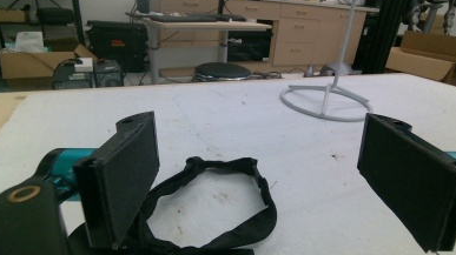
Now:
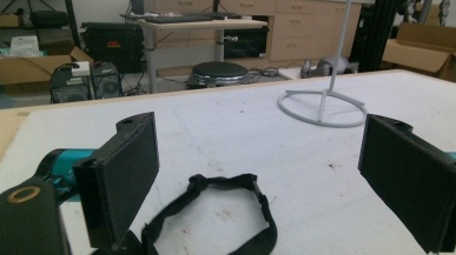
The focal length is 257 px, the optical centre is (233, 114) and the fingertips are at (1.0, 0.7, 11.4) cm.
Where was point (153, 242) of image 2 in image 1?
[145, 218]
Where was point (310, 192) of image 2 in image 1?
[312, 179]
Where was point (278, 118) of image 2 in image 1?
[280, 110]
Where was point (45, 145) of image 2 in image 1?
[41, 125]
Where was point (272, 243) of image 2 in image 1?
[271, 226]
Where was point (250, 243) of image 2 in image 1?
[247, 223]
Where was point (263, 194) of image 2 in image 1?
[263, 177]
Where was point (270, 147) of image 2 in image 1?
[271, 136]
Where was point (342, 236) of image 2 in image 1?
[344, 223]
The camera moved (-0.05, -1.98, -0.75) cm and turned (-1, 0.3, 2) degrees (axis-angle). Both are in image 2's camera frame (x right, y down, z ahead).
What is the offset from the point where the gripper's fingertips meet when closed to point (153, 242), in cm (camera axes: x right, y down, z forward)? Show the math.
In image 1: (145, 218)
Lens distortion: small
Without the rotation = (145, 218) rotated by (1, -0.3, -2) degrees = (148, 216)
Disparity in y = 216 - 242 = -26 px
Pixels from centre = 216 - 114 = 102 px
Depth = (focal length · move down - pixels from centre · move ahead) / disparity = (257 · (-1.98) - 102 · (-0.75)) / (-26) = (-508.86 - (-76.5)) / (-26) = -432.36 / (-26) = 16.6 cm
Right of the camera = (x - centre x) · depth / focal length = (153 - 233) · 16.6 / 257 = -5.2 cm
Down from the camera = (y - centre y) · depth / focal length = (242 - 114) · 16.6 / 257 = 8.3 cm
Offset = (right, down, depth) - fingertips = (-5.2, 8.3, 16.6) - (1.0, 0.7, 11.4) = (-6.2, 7.6, 5.2) cm
Is that point where the fingertips would close? no
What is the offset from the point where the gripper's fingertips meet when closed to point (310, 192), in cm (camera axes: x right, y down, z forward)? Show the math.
In image 1: (312, 179)
Lens distortion: small
Without the rotation = (312, 179) rotated by (1, -0.3, -2) degrees = (312, 171)
Disparity in y = 171 - 192 = -21 px
Pixels from centre = 171 - 114 = 57 px
Depth = (focal length · move down - pixels from centre · move ahead) / disparity = (257 · (-1.98) - 57 · (-0.75)) / (-21) = (-508.86 - (-42.75)) / (-21) = -466.11 / (-21) = 22.2 cm
Right of the camera = (x - centre x) · depth / focal length = (310 - 233) · 22.2 / 257 = 6.7 cm
Down from the camera = (y - centre y) · depth / focal length = (192 - 114) · 22.2 / 257 = 6.7 cm
Offset = (right, down, depth) - fingertips = (6.7, 6.7, 22.2) - (1.0, 0.7, 11.4) = (5.7, 6.0, 10.8) cm
Is that point where the fingertips would close? no
